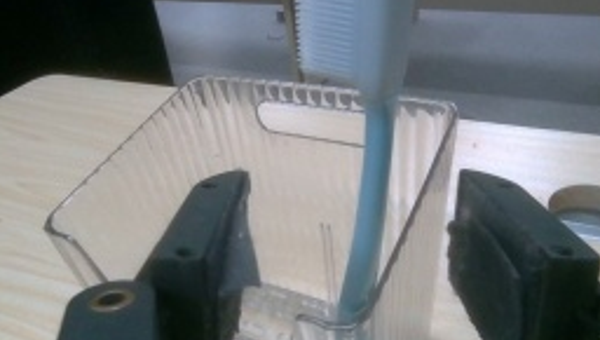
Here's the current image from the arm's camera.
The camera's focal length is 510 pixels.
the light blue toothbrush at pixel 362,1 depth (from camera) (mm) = 87
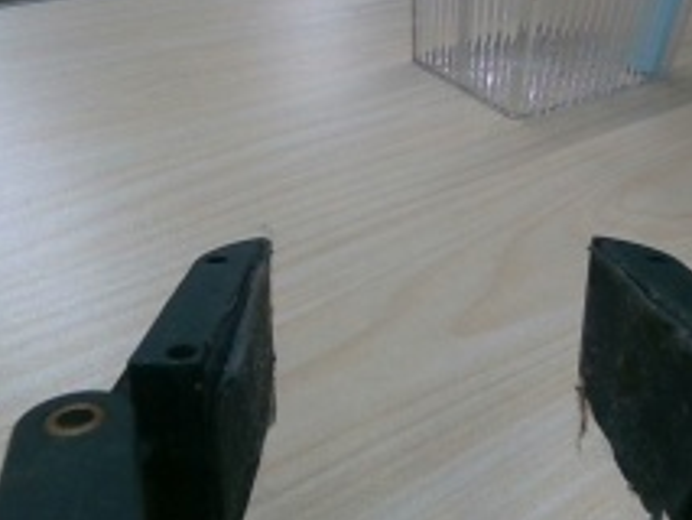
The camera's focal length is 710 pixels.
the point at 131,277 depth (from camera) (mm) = 203
